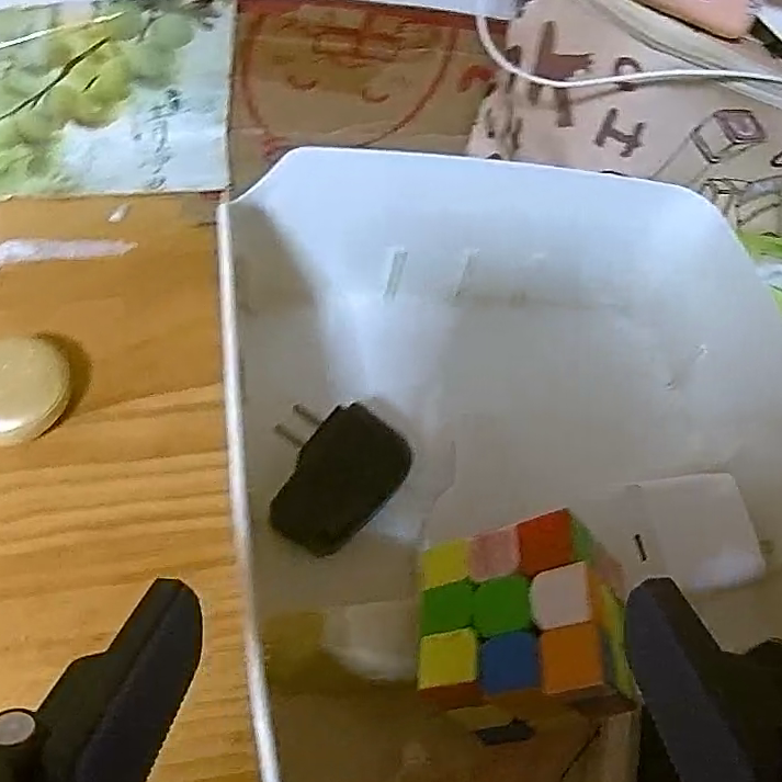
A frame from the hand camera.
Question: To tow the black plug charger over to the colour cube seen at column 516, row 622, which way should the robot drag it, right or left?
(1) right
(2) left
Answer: 1

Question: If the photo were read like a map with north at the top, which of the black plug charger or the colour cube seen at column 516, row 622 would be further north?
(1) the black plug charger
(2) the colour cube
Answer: 1

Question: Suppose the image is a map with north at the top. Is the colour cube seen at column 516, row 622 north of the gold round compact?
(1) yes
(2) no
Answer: 2

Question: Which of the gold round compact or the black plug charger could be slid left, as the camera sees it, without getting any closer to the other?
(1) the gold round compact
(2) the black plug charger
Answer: 1

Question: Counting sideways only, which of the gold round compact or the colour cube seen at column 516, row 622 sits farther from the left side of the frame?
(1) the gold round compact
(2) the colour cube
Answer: 2

